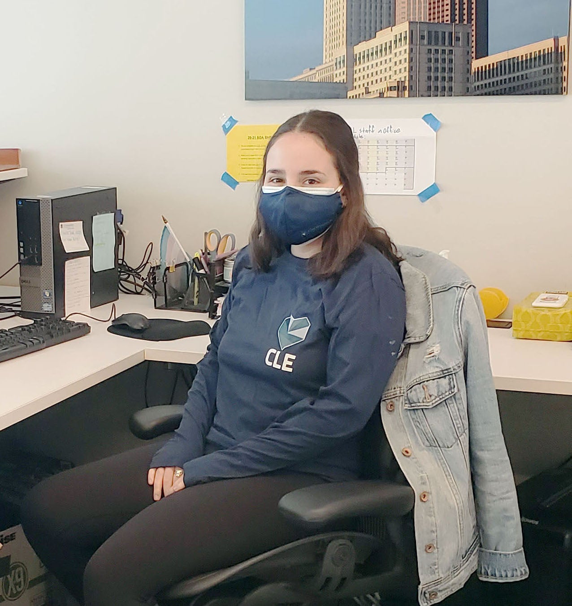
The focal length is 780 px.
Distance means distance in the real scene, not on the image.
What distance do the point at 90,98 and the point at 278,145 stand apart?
1.08 metres

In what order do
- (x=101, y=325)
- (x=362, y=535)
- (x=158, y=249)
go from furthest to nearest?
(x=158, y=249) > (x=101, y=325) > (x=362, y=535)

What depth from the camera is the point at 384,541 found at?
1279 millimetres

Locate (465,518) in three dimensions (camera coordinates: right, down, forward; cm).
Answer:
(29, 35, 127)

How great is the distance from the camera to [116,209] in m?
2.27

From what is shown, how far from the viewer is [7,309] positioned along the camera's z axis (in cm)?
213

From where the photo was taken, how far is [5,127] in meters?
2.45

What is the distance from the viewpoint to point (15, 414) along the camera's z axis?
4.44ft

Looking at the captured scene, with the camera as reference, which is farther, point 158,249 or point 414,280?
point 158,249

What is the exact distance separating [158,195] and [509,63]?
3.48ft

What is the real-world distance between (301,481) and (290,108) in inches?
46.7

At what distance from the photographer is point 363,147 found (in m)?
2.13

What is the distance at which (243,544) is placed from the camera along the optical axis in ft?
4.14

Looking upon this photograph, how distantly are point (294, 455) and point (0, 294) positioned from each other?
1.35m

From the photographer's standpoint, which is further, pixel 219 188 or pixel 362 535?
pixel 219 188

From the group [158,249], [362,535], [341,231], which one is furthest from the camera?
[158,249]

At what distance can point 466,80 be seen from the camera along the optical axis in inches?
79.0

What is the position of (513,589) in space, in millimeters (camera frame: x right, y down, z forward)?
(505, 634, 1729)

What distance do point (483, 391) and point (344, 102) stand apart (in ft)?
3.60

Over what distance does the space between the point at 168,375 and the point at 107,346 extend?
0.67 meters

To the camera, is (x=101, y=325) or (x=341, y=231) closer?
(x=341, y=231)

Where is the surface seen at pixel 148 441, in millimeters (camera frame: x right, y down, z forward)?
(-427, 429, 2418)

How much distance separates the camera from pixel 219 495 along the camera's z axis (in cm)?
131
